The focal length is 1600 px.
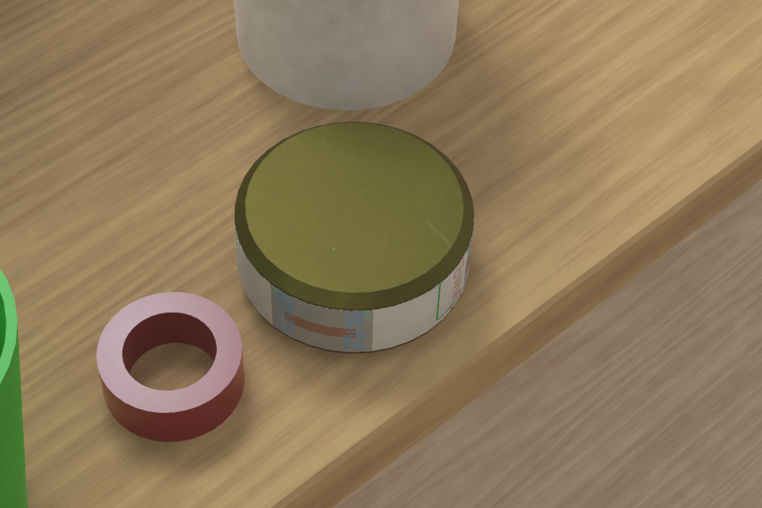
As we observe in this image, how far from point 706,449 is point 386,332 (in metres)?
0.894

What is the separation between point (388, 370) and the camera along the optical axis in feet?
1.850

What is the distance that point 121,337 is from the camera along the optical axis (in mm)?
547

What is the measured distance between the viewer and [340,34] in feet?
1.982

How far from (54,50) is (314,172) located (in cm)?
14.7

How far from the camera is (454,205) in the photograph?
56.5 centimetres

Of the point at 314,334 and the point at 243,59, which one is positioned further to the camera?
the point at 243,59

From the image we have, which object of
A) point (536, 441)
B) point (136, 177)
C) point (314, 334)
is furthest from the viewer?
point (536, 441)

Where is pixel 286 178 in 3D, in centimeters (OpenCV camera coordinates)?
(-3.4, -2.7, 57.0)

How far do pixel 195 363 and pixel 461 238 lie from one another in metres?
0.103

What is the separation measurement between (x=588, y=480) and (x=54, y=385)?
0.877 m

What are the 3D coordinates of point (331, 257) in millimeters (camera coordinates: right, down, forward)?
(-17, 1, 549)

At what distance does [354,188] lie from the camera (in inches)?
22.37

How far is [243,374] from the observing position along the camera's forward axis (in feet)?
1.815

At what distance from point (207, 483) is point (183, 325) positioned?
0.058m

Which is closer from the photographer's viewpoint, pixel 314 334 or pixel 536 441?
pixel 314 334

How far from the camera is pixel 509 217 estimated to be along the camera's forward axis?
0.607 m

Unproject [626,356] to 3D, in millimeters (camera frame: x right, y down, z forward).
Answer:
(222, 93, 1449)

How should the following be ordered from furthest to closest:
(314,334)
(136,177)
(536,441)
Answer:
(536,441)
(136,177)
(314,334)

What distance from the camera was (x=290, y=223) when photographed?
0.558 m

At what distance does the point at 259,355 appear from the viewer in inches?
22.30

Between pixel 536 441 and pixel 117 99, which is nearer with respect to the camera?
pixel 117 99

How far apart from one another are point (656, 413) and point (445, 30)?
2.755 feet
